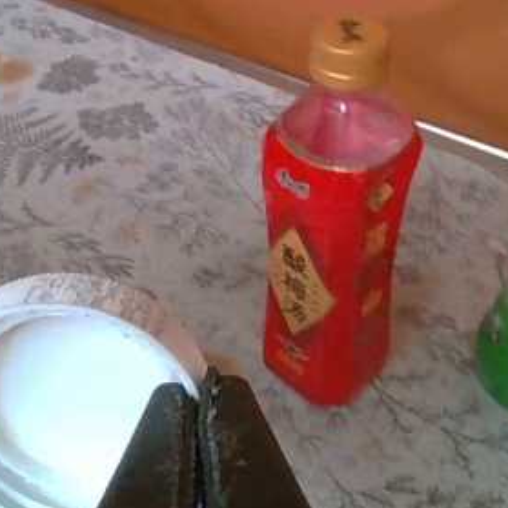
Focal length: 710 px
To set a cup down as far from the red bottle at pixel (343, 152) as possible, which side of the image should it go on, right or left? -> left
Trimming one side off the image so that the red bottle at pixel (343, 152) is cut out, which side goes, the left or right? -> right
